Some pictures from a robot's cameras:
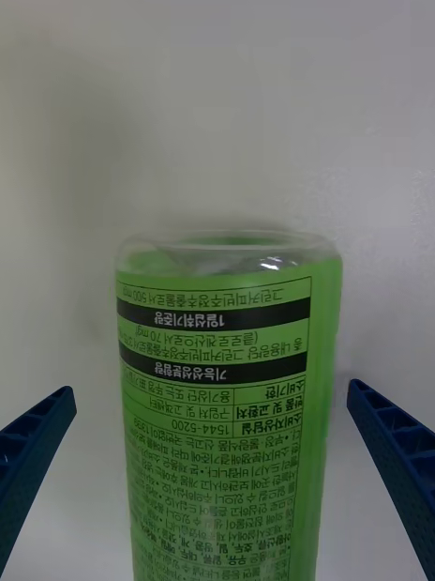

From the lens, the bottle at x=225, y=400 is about 8.4 cm away.
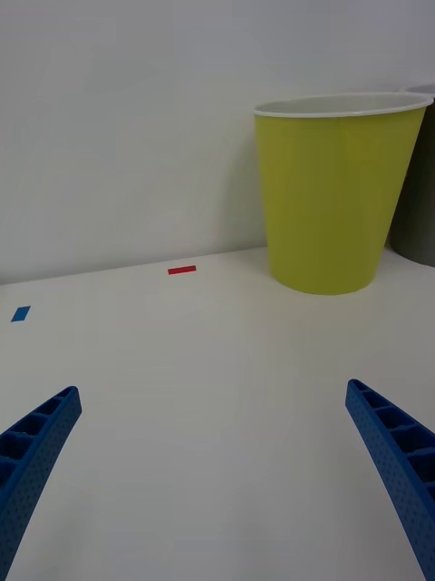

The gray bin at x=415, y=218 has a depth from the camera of 52.0 cm.
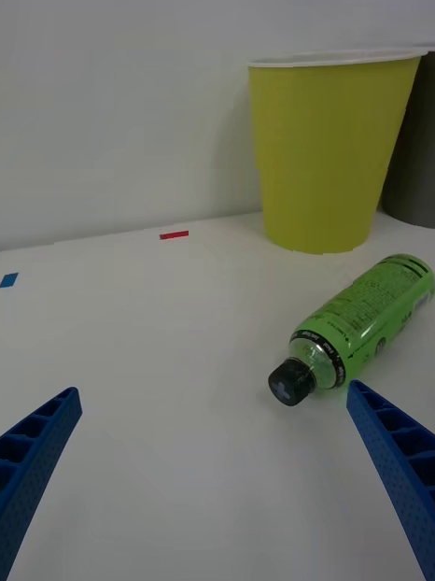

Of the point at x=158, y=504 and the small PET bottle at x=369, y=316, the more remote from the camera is the small PET bottle at x=369, y=316.
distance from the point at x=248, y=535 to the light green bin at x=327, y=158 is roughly 37.8 cm
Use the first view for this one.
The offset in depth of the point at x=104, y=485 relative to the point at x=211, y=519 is 7.5 cm.
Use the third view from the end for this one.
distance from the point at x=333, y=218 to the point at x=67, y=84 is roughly 10.7 cm
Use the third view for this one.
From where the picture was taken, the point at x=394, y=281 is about 33.5 cm away.
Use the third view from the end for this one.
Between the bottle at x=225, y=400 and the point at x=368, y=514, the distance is 11.6 cm.
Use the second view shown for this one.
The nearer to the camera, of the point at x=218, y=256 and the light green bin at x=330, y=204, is the light green bin at x=330, y=204.
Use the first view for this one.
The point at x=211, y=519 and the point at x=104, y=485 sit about 9.6 cm from each other.
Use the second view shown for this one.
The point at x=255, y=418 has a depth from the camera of 32.7 cm.
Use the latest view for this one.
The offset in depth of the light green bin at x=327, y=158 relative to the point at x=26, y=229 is -16.5 cm.
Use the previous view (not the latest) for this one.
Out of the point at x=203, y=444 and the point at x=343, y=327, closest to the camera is the point at x=203, y=444.
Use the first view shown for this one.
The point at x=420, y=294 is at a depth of 13.2 cm.
